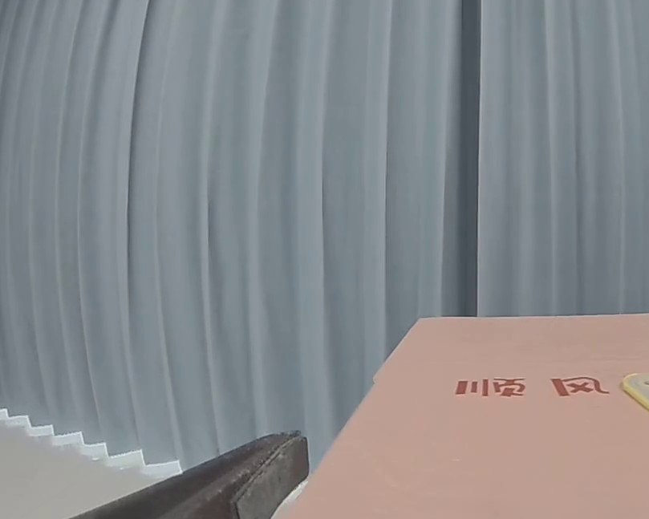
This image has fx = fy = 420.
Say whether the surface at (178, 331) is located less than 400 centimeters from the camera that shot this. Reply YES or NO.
YES
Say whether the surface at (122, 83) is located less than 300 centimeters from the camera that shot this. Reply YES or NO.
YES
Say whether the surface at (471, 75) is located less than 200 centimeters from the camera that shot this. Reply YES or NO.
YES
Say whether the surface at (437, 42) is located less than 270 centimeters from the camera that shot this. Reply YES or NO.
YES
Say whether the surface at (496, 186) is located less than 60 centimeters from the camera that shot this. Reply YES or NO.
NO
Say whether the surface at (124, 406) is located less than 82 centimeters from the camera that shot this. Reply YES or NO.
NO
